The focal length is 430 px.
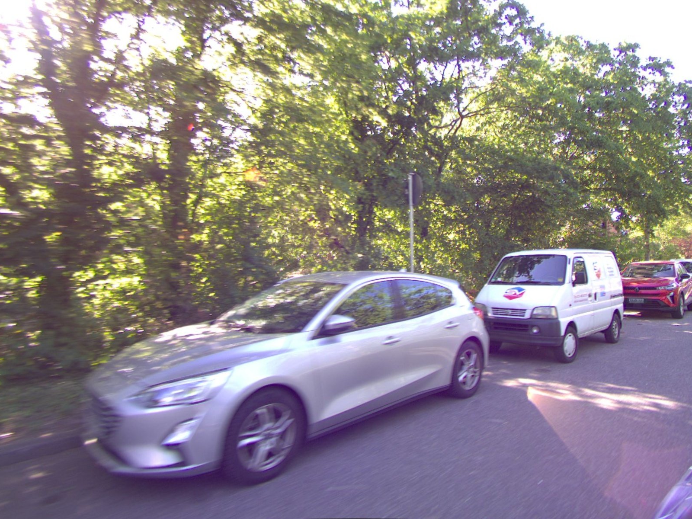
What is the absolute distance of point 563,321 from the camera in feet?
20.7

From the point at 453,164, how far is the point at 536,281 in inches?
279

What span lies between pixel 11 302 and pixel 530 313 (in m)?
6.66

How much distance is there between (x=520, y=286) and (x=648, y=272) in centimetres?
818

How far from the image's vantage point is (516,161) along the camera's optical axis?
399 inches

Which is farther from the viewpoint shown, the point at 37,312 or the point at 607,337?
the point at 607,337

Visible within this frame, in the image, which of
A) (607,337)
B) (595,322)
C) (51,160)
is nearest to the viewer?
(51,160)

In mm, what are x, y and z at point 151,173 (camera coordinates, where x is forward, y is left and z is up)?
(5520, 2471, 1052)

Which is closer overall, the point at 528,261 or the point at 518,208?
the point at 528,261

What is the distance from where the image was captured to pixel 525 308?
653cm

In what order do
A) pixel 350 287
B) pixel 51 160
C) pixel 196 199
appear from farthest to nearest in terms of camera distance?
1. pixel 196 199
2. pixel 51 160
3. pixel 350 287

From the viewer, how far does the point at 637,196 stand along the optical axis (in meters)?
15.4

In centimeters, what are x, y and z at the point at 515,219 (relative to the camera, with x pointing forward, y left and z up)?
(1240, -497, 113)

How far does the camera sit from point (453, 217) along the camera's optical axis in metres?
11.6

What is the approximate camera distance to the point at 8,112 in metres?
4.55

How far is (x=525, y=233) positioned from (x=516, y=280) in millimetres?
5230

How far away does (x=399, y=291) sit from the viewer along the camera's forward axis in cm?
440

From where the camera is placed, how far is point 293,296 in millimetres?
4037

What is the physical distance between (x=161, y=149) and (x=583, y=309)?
7.00 m

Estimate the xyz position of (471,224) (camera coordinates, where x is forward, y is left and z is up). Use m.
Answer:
(10.75, -3.18, 0.84)

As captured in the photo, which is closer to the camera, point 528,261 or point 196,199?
point 528,261

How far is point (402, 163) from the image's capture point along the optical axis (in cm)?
948

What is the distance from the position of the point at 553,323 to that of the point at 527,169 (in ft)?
16.5
